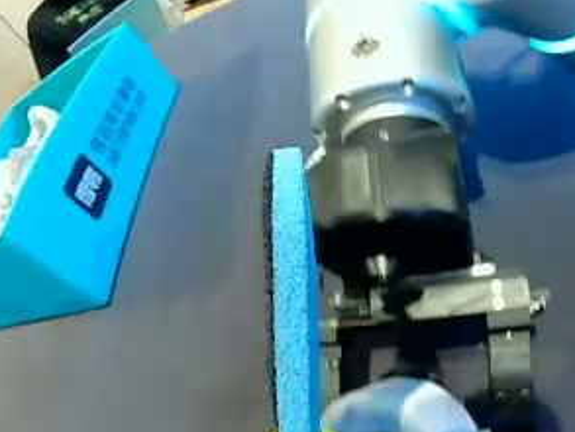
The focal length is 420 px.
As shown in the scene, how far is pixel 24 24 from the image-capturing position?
189.7 cm

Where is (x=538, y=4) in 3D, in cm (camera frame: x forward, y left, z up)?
(17.0, -12.9, 11.7)

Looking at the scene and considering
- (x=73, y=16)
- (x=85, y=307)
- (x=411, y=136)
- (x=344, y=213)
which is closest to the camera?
(x=344, y=213)

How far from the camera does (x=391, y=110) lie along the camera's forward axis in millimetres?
201

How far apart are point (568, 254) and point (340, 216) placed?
0.623ft

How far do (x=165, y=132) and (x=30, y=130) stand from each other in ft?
0.997

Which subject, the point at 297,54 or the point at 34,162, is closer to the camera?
the point at 34,162

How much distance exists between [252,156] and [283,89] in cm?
10.6

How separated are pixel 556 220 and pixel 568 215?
0.011m

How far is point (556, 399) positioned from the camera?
0.183 meters

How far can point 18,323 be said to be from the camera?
1.477ft

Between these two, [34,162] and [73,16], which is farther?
[73,16]

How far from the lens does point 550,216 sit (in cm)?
24.8

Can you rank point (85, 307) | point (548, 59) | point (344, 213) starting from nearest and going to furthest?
point (344, 213)
point (548, 59)
point (85, 307)

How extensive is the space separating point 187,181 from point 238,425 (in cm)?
27.3

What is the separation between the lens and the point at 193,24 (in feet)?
2.595

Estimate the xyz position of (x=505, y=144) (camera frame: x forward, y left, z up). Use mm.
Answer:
(300, -173, 63)

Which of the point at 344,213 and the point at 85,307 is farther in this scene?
the point at 85,307

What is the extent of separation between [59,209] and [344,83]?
296 mm

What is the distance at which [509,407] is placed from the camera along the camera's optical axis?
149 mm

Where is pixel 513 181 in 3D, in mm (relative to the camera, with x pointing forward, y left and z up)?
(277, -167, 30)

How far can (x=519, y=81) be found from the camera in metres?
0.332

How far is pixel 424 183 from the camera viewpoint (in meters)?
0.140
